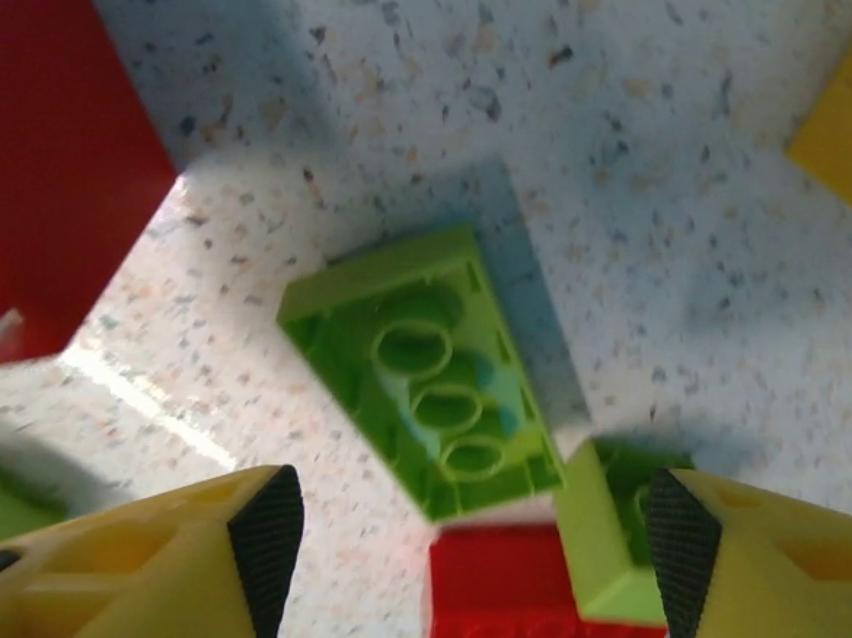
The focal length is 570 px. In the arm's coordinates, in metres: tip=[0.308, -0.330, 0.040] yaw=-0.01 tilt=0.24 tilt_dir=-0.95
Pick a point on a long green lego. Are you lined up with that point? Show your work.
Long green lego: at (430, 391)
Going straight down, the gripper lands at: (462, 424)
Error right in the image ≈ -0.006 m
Error up in the image ≈ 0.010 m
Image right, in the arm's axes = (cos(yaw), sin(yaw)) = (cos(-0.01), sin(-0.01)) = (1.000, -0.010)
Image up, in the arm's axes = (-sin(yaw), cos(yaw)) = (0.010, 1.000)
Move = error right · image right + error up · image up = -0.006 · (1.000, -0.010) + 0.010 · (0.010, 1.000) = (-0.006, 0.010) m
New position = tip + move = (0.308, -0.330) + (-0.006, 0.010) = (0.302, -0.320) m
Length of the move = √((-0.006)² + 0.010²) = 0.012 m
Lined up (within 0.02 m)? 0.012 < 0.02, so yes
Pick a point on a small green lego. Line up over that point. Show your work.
Small green lego: at (619, 522)
Going straight down, the gripper lands at: (462, 424)
Error right in the image ≈ 0.030 m
Error up in the image ≈ -0.026 m
Image right, in the arm's axes = (cos(yaw), sin(yaw)) = (cos(-0.01), sin(-0.01)) = (1.000, -0.010)
Image up, in the arm's axes = (-sin(yaw), cos(yaw)) = (0.010, 1.000)
Move = error right · image right + error up · image up = 0.030 · (1.000, -0.010) + (-0.026) · (0.010, 1.000) = (0.030, -0.026) m
New position = tip + move = (0.308, -0.330) + (0.030, -0.026) = (0.338, -0.356) m
Length of the move = √(0.030² + (-0.026)²) = 0.040 m
Lined up before moving (within 0.02 m)? 0.040 ≥ 0.02, so no
